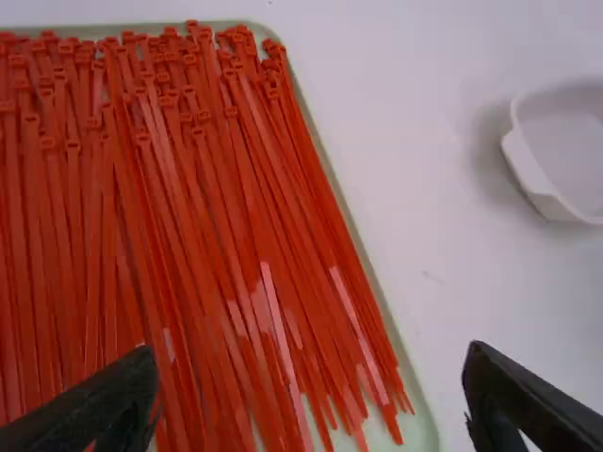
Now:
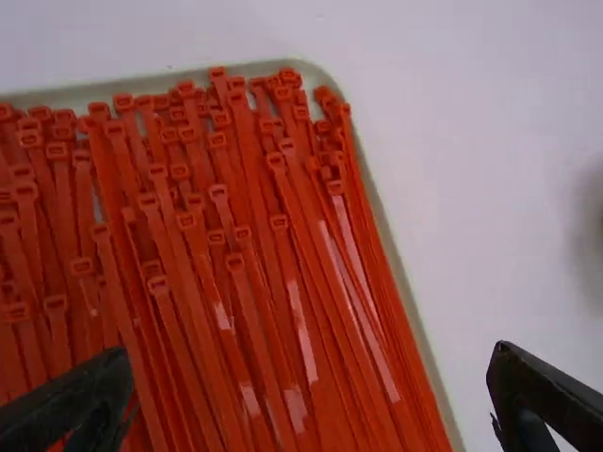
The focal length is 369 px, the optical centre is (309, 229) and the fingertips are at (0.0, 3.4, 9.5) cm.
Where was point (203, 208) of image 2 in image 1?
[178, 100]
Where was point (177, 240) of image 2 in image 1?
[159, 115]
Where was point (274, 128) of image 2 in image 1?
[230, 57]
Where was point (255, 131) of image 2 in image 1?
[217, 58]
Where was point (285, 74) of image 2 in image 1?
[239, 28]
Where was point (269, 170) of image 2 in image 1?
[226, 80]
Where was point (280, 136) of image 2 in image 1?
[234, 61]
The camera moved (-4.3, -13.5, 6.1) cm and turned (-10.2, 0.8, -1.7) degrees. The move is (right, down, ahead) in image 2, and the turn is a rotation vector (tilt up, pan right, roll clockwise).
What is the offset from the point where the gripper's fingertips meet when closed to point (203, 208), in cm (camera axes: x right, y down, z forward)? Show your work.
Same point in image 1: (178, 100)
Lens distortion: small
Corrected for the turn = (178, 100) rotated by (10.2, -0.8, 1.7) degrees = (166, 15)
Disparity in y = 15 - 208 = -193 px
Pixels from centre = 15 - 229 = -214 px
Depth = (focal length × move down - pixels from centre × move ahead) / disparity = (369 × (-13.5) - (-214) × 6.1) / (-193) = (-4981.5 - (-1305.4)) / (-193) = -3676.1 / (-193) = 19.0 cm
Right of the camera = (x - centre x) × depth / focal length = (203 - 309) × 19.0 / 369 = -5.5 cm
Down from the camera = (y - centre y) × depth / focal length = (208 - 229) × 19.0 / 369 = -1.1 cm
From the fingertips = (right, down, depth) - fingertips = (-5.5, -1.1, 19.0) - (0.0, 3.4, 9.5) = (-5.5, -4.5, 9.5) cm
Between the fingers? no
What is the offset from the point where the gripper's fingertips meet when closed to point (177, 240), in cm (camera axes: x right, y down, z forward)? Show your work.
Same point in image 1: (159, 115)
Lens distortion: small
Corrected for the turn = (159, 115) rotated by (10.2, -0.8, 1.7) degrees = (146, 32)
Disparity in y = 32 - 240 = -208 px
Pixels from centre = 32 - 229 = -197 px
Depth = (focal length × move down - pixels from centre × move ahead) / disparity = (369 × (-13.5) - (-197) × 6.1) / (-208) = (-4981.5 - (-1201.7)) / (-208) = -3779.8 / (-208) = 18.2 cm
Right of the camera = (x - centre x) × depth / focal length = (177 - 309) × 18.2 / 369 = -6.5 cm
Down from the camera = (y - centre y) × depth / focal length = (240 - 229) × 18.2 / 369 = 0.5 cm
From the fingertips = (right, down, depth) - fingertips = (-6.5, 0.5, 18.2) - (0.0, 3.4, 9.5) = (-6.5, -2.9, 8.7) cm
Between the fingers? no
